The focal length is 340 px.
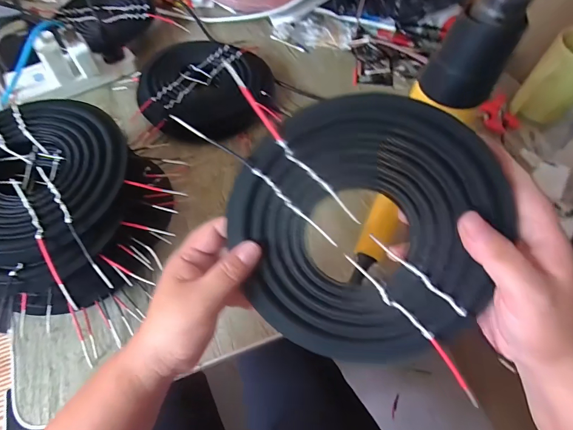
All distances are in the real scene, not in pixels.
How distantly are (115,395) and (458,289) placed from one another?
231 mm

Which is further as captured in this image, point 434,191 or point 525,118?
point 525,118

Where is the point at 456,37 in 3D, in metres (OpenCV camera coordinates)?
(0.147, -0.155, 0.318)

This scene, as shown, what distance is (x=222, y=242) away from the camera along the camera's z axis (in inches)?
10.12

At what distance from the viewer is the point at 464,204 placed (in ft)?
0.732

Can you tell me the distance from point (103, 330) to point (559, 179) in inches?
22.37

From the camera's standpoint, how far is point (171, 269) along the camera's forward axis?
243 mm

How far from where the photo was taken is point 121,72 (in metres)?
0.548

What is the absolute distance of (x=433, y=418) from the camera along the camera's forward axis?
37.79 inches

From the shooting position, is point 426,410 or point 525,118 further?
point 426,410

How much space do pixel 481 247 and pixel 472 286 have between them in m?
0.035

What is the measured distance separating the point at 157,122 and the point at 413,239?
39.1 centimetres

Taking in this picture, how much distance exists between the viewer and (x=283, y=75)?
56.9 cm

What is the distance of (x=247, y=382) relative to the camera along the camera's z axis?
0.519m

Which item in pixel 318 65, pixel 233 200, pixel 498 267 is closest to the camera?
pixel 498 267

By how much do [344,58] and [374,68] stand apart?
55 millimetres

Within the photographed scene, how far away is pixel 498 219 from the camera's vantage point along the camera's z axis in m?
0.221

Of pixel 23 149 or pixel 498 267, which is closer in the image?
pixel 498 267

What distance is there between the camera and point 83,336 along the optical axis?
325 mm

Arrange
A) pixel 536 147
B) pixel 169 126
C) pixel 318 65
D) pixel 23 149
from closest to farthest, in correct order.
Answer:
pixel 23 149 < pixel 169 126 < pixel 536 147 < pixel 318 65

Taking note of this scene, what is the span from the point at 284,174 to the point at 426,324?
0.454 feet

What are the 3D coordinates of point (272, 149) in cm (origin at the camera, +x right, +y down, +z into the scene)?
(-1.1, -4.5, 23.4)

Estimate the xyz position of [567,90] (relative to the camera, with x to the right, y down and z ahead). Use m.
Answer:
(0.374, -0.168, 0.503)
